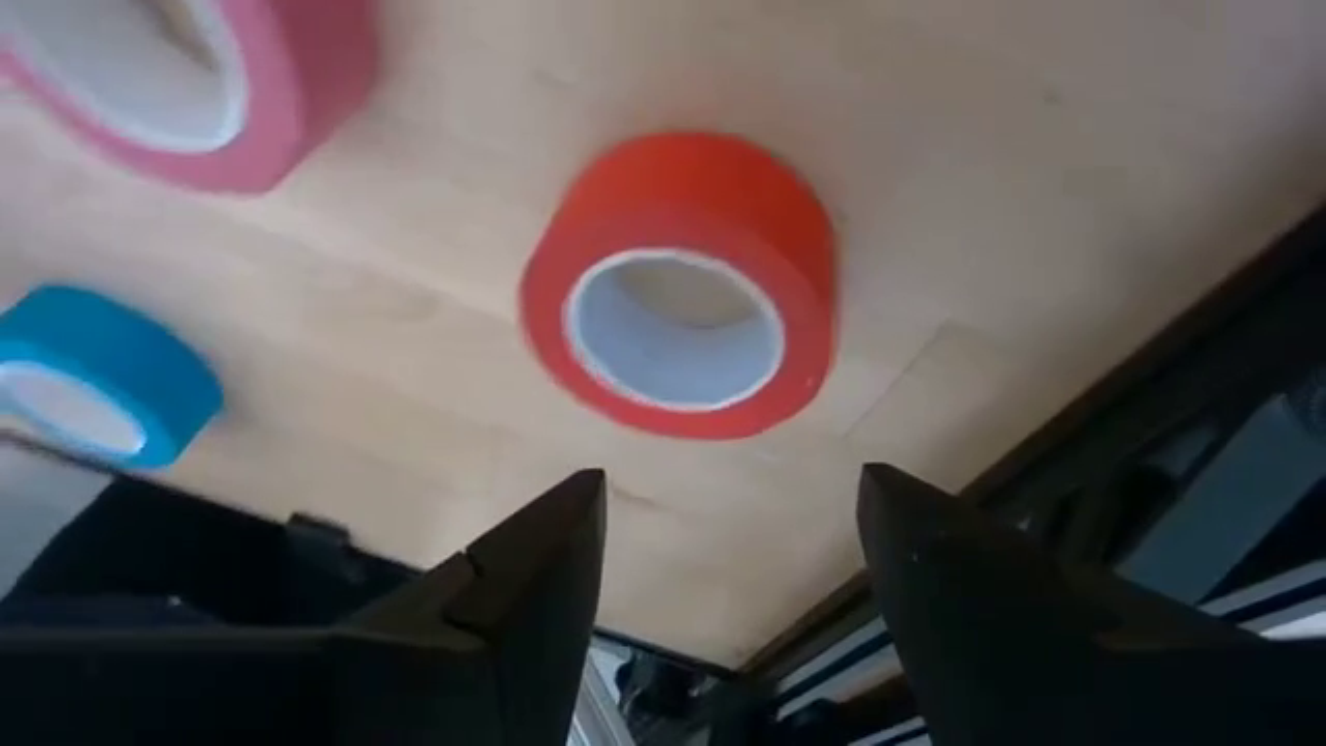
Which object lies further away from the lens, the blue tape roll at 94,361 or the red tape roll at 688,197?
blue tape roll
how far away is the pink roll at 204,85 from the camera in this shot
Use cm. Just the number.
12.1
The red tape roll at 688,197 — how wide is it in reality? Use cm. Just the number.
5.7
